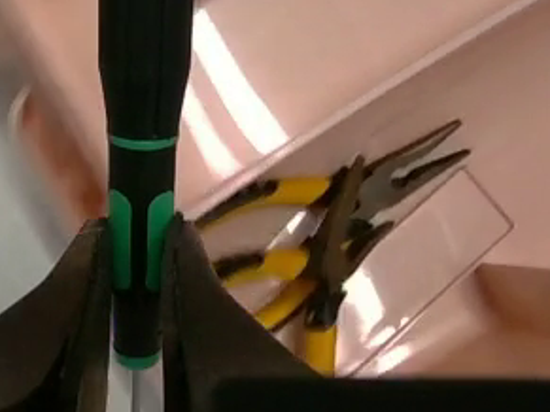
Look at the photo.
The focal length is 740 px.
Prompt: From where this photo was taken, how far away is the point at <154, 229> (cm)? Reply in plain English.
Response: The point at <154, 229> sits 13.6 cm from the camera.

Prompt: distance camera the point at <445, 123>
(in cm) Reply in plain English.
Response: In camera coordinates, the point at <445, 123> has a depth of 40.6 cm.

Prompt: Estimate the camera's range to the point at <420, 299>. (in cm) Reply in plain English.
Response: The camera sees the point at <420, 299> at a depth of 39.9 cm.

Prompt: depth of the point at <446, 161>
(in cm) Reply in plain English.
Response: The distance from the camera to the point at <446, 161> comes out to 40.2 cm.

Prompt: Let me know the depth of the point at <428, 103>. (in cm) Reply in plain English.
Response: The distance between the lens and the point at <428, 103> is 40.6 cm.

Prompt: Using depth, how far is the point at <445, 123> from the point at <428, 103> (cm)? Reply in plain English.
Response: The real-world distance between the point at <445, 123> and the point at <428, 103> is approximately 1.4 cm.

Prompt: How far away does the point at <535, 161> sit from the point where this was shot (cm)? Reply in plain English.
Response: The depth of the point at <535, 161> is 41.2 cm.

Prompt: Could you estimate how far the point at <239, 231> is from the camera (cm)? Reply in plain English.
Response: From the viewpoint of this photo, the point at <239, 231> is 38.0 cm away.

